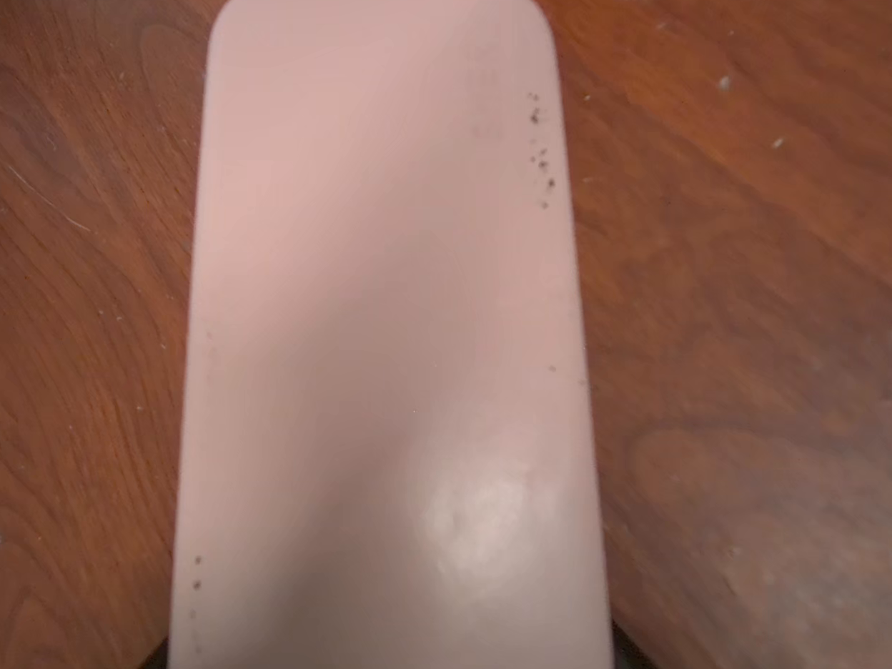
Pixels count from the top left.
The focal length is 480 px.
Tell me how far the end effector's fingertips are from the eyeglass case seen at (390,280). The fingertips are 63 millimetres from the eyeglass case seen at (390,280).
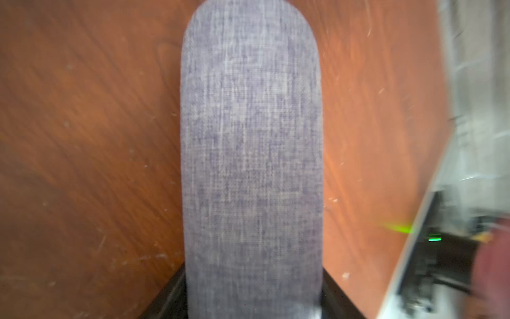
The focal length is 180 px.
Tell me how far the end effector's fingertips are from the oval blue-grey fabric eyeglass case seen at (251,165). The fingertips are 57 millimetres from the oval blue-grey fabric eyeglass case seen at (251,165).
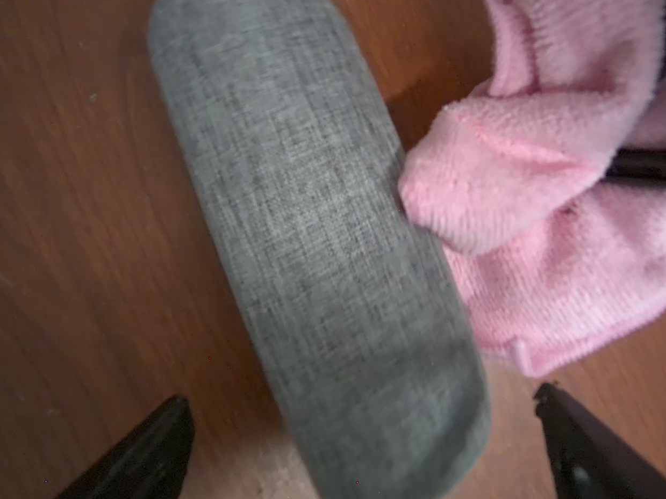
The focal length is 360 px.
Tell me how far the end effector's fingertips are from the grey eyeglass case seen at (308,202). The fingertips are 52 millimetres from the grey eyeglass case seen at (308,202).
